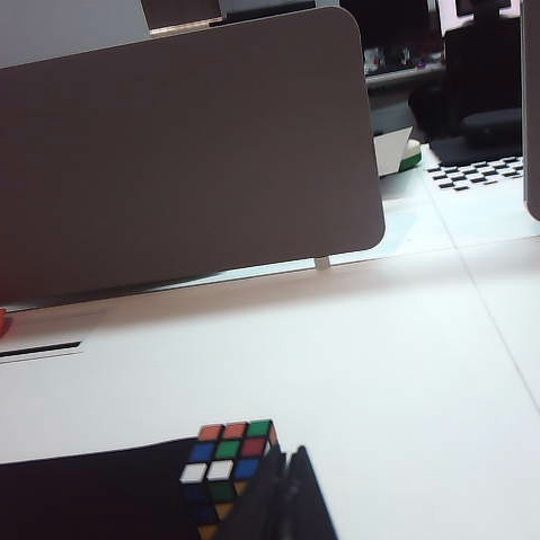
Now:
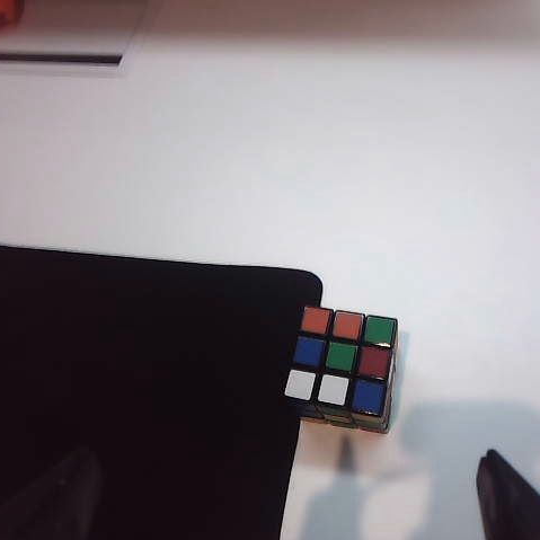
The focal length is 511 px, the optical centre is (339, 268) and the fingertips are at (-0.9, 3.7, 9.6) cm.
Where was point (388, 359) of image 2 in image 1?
[264, 443]
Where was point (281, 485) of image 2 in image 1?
out of view
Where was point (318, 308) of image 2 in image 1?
[212, 426]
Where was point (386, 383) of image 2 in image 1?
[261, 458]
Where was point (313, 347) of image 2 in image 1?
[206, 449]
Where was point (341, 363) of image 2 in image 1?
[228, 453]
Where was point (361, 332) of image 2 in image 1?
[244, 431]
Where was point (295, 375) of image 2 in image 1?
[190, 468]
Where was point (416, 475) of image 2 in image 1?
out of view
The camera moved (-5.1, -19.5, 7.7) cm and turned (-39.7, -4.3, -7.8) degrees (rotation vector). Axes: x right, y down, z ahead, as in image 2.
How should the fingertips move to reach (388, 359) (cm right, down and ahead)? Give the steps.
In image 1: (264, 443)
Lens distortion: small
Without the rotation = (264, 443) rotated by (39.7, 4.3, 7.8) degrees = (305, 65)
Parallax in y = 65 - 359 = -294 px
Pixels from centre = 65 - 268 = -203 px
Depth = (focal length · move down - pixels from centre · move ahead) / parallax = (511 · (-19.5) - (-203) · 7.7) / (-294) = (-9964.5 - (-1563.1)) / (-294) = -8401.4 / (-294) = 28.6 cm
Right of the camera = (x - centre x) · depth / focal length = (388 - 339) · 28.6 / 511 = 2.7 cm
Down from the camera = (y - centre y) · depth / focal length = (359 - 268) · 28.6 / 511 = 5.1 cm
From the fingertips = (right, down, depth) - fingertips = (2.7, 5.1, 28.6) - (-0.9, 3.7, 9.6) = (3.6, 1.4, 19.0) cm
Between the fingers? no
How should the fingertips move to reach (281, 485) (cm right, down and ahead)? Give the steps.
In image 1: out of view, so can't triangulate
Depth by eye ≈ 31.3 cm
Right of the camera = (x - centre x) · depth / focal length = (281 - 339) · 31.3 / 511 = -3.6 cm
Down from the camera = (y - centre y) · depth / focal length = (485 - 268) · 31.3 / 511 = 13.3 cm
From the fingertips = (right, down, depth) - fingertips = (-3.6, 13.3, 31.3) - (-0.9, 3.7, 9.6) = (-2.7, 9.6, 21.7) cm
Between the fingers? no
